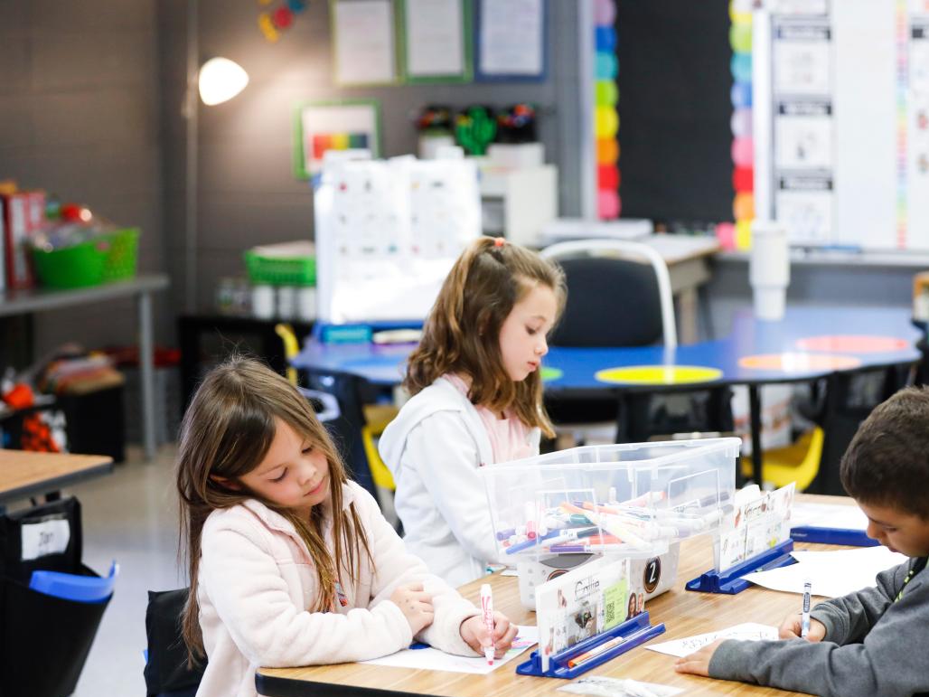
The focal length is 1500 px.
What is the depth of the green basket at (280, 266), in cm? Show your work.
Edge pixels: (245, 266), (315, 273)
Physical size: about 29.5 cm
Size in pixels = sqrt((315 - 245)^2 + (273 - 266)^2) = 70 px
Distance from the camera = focal length * physical size / size in pixels = 1500 * 29.5 / 70 = 632.1 cm
